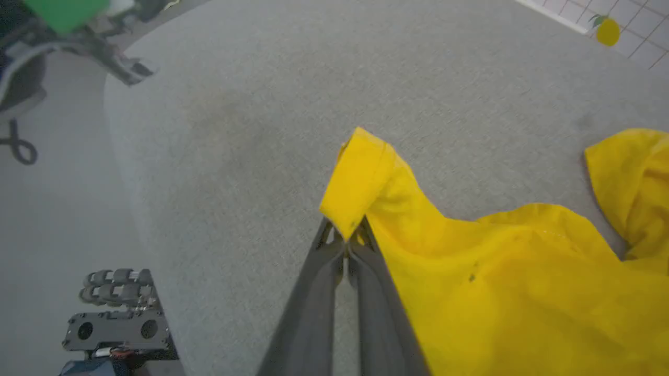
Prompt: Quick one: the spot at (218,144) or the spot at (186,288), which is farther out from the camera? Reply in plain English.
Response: Farther: the spot at (218,144)

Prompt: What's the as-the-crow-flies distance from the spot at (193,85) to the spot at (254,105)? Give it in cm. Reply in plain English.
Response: Roughly 7.9 cm.

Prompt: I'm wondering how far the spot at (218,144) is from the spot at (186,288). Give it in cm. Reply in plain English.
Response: Approximately 11.1 cm.

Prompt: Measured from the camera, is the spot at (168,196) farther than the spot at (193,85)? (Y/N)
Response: N

